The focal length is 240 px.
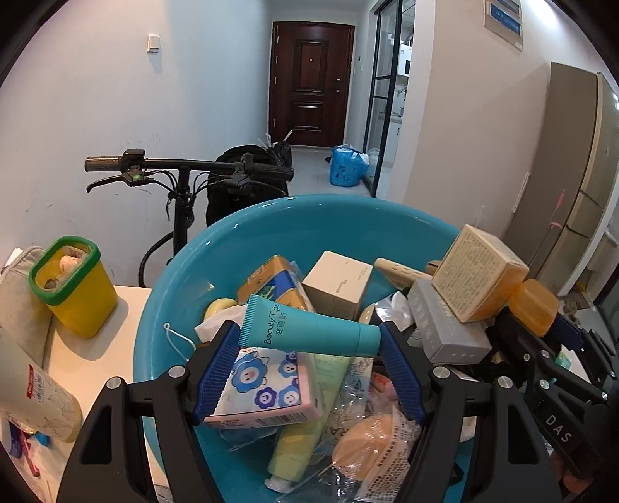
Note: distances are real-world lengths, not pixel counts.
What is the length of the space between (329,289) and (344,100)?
3.75 metres

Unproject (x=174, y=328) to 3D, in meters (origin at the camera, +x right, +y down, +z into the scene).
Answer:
(-0.092, 0.046, 0.138)

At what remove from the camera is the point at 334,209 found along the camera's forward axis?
10.84 inches

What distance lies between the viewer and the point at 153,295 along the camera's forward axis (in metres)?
0.14

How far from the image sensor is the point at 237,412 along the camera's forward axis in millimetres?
98

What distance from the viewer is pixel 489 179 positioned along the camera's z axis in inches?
43.70

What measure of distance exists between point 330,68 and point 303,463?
12.843 feet

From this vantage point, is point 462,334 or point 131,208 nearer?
point 462,334

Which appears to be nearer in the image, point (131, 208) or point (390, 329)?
point (390, 329)

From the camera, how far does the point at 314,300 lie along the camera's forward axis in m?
0.22

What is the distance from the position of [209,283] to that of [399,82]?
2.75 meters

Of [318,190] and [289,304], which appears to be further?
[318,190]

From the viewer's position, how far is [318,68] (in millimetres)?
2651

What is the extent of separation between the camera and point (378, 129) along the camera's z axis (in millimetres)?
2030

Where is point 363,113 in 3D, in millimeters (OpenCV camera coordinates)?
(651, -1774, 2419)

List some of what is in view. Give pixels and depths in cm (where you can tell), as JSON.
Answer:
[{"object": "scooter handlebar", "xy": [186, 166], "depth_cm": 41.9}, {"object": "teal plastic basin", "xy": [271, 232], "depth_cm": 25.0}, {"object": "bottle", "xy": [35, 402]}, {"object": "floral tissue pack", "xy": [263, 391], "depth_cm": 10.6}, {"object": "teal tube", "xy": [310, 333], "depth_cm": 10.7}]

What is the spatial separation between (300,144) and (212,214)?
3.13 m

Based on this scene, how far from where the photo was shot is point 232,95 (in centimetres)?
158.3
